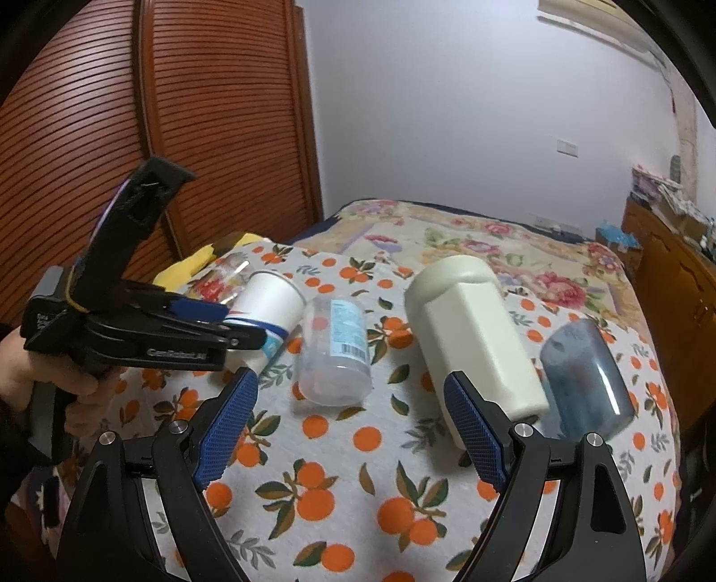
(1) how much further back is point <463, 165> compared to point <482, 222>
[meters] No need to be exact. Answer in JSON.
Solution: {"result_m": 0.55}
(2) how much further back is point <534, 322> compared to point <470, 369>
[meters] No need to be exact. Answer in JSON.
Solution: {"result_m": 0.11}
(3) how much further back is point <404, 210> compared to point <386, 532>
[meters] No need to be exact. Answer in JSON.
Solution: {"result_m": 1.09}
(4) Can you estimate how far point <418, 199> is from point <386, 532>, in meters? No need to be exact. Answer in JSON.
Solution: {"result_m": 2.16}
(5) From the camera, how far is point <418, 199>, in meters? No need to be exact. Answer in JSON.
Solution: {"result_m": 2.02}
